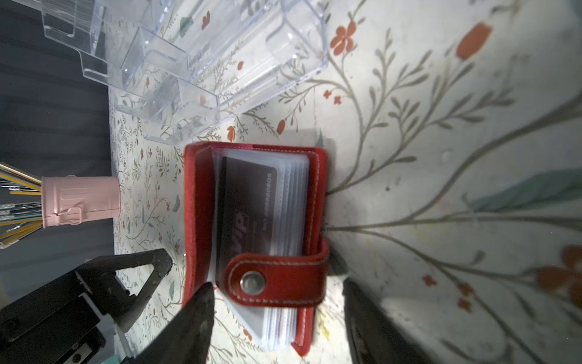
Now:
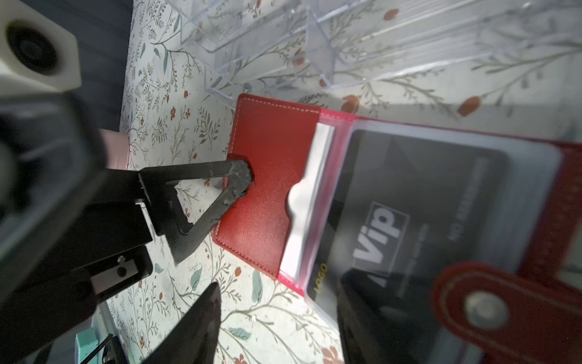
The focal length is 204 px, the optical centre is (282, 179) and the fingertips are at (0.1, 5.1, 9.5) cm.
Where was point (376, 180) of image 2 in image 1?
[234, 193]
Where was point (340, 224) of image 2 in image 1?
[223, 229]
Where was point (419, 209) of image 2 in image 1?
[251, 211]
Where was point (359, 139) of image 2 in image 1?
[225, 165]
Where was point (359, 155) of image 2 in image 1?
[226, 177]
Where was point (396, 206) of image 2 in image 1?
[243, 210]
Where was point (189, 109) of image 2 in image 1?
[150, 149]
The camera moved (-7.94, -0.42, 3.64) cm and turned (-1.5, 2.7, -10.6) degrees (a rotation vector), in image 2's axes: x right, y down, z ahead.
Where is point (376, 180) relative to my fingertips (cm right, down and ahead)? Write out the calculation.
Match in image 1: (234, 193)
Lens distortion: small
Without the rotation = (234, 193) rotated by (1.5, -2.7, 10.6) degrees = (223, 178)
Parallax in x = 223 - 376 = -153 px
Pixels from centre = 223 - 282 = -59 px
Depth = (focal length * move right - pixels from centre * move ahead) / parallax = (204 * (-7.94) - (-59) * 3.64) / (-153) = (-1619.76 - (-214.76)) / (-153) = -1405 / (-153) = 9.2 cm
Right of the camera = (x - centre x) * depth / focal length = (376 - 282) * 9.2 / 204 = 4.2 cm
Down from the camera = (y - centre y) * depth / focal length = (180 - 179) * 9.2 / 204 = 0.0 cm
Offset = (right, down, depth) - fingertips = (4.2, 0.0, 9.2) - (0.1, 5.1, 9.5) = (4.1, -5.1, -0.3) cm
Is that point where the fingertips would close? no
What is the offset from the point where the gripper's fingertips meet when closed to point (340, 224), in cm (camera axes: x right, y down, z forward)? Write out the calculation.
Match in image 1: (223, 229)
Lens distortion: small
Without the rotation = (223, 229) rotated by (1.5, -2.7, 10.6) degrees = (205, 211)
Parallax in x = 205 - 340 = -135 px
Pixels from centre = 205 - 282 = -77 px
Depth = (focal length * move right - pixels from centre * move ahead) / parallax = (204 * (-7.94) - (-77) * 3.64) / (-135) = (-1619.76 - (-280.28)) / (-135) = -1339.48 / (-135) = 9.9 cm
Right of the camera ≈ 2.8 cm
Down from the camera ≈ 2.0 cm
Offset = (right, down, depth) - fingertips = (2.8, 2.0, 9.9) - (0.1, 5.1, 9.5) = (2.7, -3.1, 0.4) cm
Is that point where the fingertips would close? no
